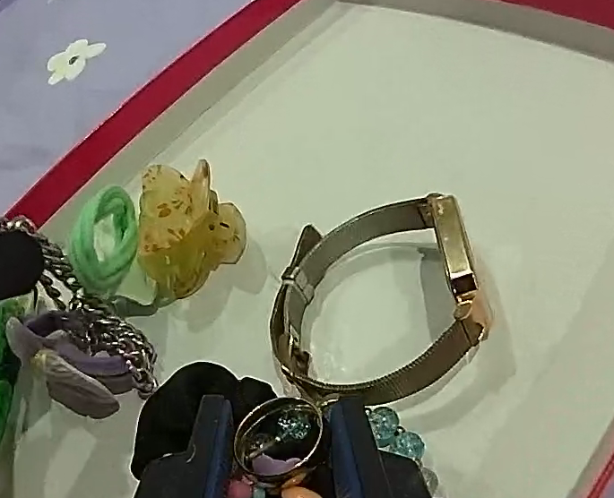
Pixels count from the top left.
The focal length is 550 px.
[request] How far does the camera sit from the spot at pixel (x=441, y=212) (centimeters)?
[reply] 14.0 cm
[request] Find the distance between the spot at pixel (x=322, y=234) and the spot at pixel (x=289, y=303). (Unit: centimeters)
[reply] 3.2 cm
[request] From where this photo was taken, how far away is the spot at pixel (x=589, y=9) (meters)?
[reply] 0.185 m
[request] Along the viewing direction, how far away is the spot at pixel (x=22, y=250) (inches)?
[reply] 5.5 in
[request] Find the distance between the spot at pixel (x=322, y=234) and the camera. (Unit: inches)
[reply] 7.0 in
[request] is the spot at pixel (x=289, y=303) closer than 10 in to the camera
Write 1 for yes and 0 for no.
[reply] 1
